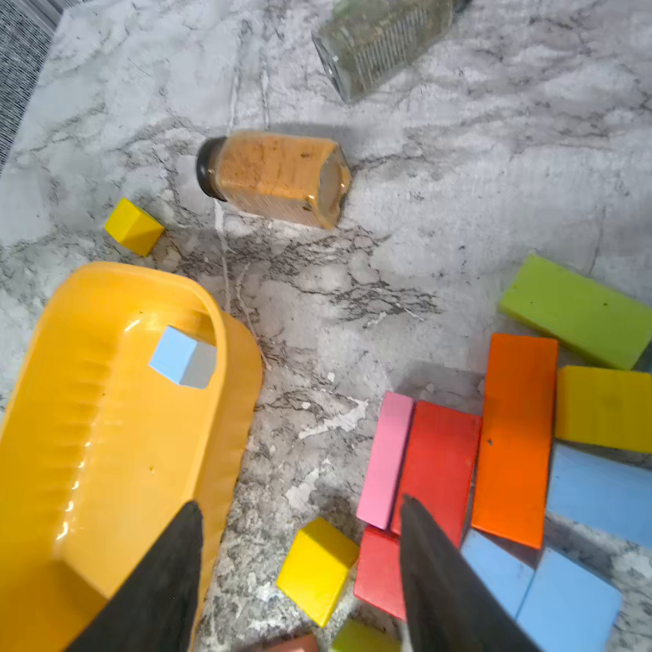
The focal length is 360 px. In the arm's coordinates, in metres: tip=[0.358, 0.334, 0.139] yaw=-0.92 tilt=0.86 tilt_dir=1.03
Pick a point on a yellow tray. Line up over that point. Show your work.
Yellow tray: pixel (109, 452)
Going straight down, the gripper lands at: (380, 487)
Offset right in the image ≈ -0.223 m
Offset up in the image ≈ 0.010 m
Image right, in the arm's axes = (cos(yaw), sin(yaw)) = (cos(-0.92), sin(-0.92)) = (0.606, -0.796)
Image up, in the arm's axes = (-sin(yaw), cos(yaw)) = (0.796, 0.606)
Move = offset right × image right + offset up × image up = -0.223 × (0.606, -0.796) + 0.010 × (0.796, 0.606) = (-0.127, 0.184) m
Goal = tip + move = (0.358, 0.334) + (-0.127, 0.184) = (0.231, 0.518) m
Distance to move = √((-0.127)² + 0.184²) = 0.224 m
Lined up already (within 0.02 m)? 0.224 ≥ 0.02, so no
